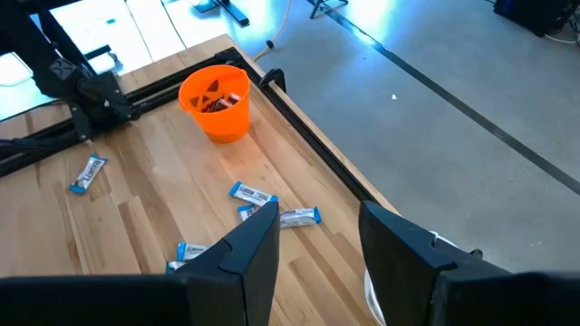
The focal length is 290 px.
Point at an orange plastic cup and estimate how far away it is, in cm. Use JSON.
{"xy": [220, 81], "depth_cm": 67.4}
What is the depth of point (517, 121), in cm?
177.1
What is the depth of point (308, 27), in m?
2.424
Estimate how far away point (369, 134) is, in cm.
177.0
